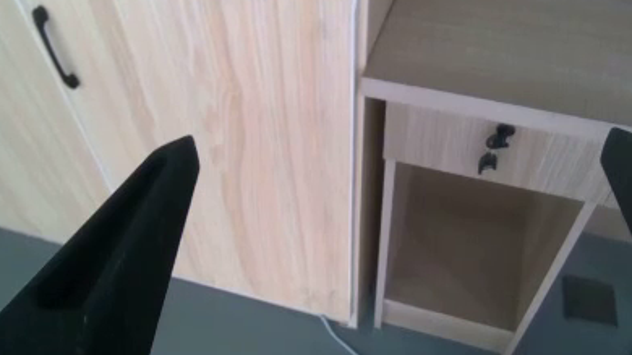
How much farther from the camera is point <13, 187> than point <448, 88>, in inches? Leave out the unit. 18.4
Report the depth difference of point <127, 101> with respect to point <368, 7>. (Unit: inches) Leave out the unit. 7.4
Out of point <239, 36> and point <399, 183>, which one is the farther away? point <399, 183>
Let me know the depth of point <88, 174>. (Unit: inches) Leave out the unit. 37.2
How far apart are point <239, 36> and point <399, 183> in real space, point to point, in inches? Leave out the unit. 13.6
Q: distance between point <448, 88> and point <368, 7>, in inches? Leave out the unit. 5.1
